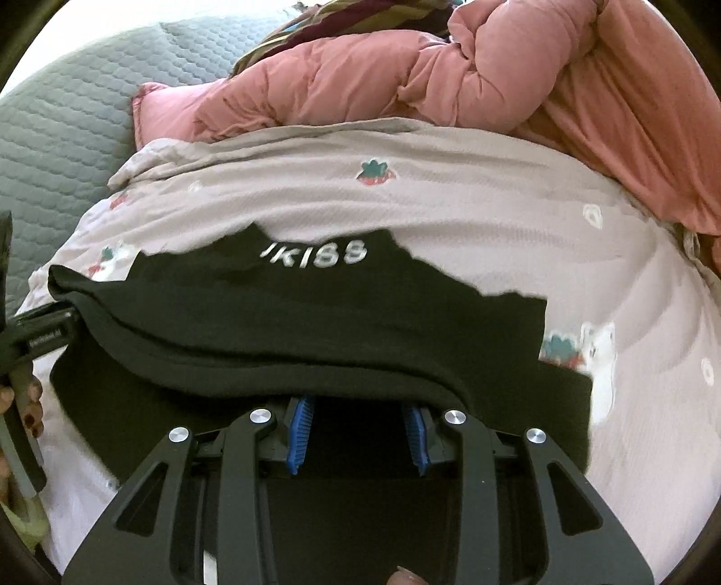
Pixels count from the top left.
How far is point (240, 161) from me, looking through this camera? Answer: Approximately 41.6 centimetres.
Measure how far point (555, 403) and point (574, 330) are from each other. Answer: Close to 8.8 centimetres.
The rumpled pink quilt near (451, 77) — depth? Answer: 27.9 centimetres, roughly.
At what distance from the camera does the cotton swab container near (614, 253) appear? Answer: I don't see the cotton swab container anywhere in the frame.
